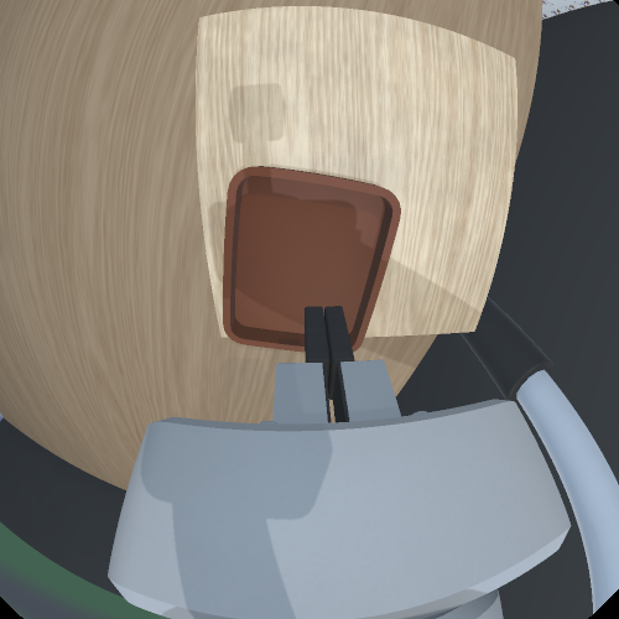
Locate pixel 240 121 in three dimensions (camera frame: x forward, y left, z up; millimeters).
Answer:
(145, 47, 127)

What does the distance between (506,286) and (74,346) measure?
0.83 meters

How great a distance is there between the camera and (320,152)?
16.0cm

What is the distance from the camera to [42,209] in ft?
0.52

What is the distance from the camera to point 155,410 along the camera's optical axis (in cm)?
30.8

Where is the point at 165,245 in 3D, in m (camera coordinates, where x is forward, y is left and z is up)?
(0.192, 0.119, 0.051)

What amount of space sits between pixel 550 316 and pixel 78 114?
2.471 feet

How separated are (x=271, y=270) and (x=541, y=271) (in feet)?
1.87

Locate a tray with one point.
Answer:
(302, 253)

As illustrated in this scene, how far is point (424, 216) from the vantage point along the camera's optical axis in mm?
184

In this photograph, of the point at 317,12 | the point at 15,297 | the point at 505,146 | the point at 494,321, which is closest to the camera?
the point at 317,12

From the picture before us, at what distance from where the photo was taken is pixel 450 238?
193mm

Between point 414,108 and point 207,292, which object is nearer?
point 414,108

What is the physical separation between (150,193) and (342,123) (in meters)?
0.15

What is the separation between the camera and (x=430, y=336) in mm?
248

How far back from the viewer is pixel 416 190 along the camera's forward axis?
173 millimetres

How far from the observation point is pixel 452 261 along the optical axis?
0.20 metres

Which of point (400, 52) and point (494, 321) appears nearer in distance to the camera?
point (400, 52)
